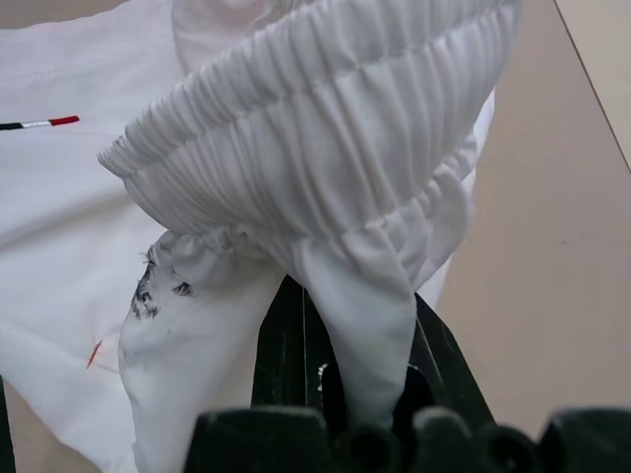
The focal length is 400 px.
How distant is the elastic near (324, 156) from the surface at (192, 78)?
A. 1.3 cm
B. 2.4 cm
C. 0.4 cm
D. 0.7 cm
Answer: B
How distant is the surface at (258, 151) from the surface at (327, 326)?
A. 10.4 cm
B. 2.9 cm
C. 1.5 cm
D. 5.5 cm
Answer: B
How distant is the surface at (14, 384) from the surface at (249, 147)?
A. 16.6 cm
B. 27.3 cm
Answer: A
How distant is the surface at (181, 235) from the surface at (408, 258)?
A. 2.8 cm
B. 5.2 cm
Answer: B
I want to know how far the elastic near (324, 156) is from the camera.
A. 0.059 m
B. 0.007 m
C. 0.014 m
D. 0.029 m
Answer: A
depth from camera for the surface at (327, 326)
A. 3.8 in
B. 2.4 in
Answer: B
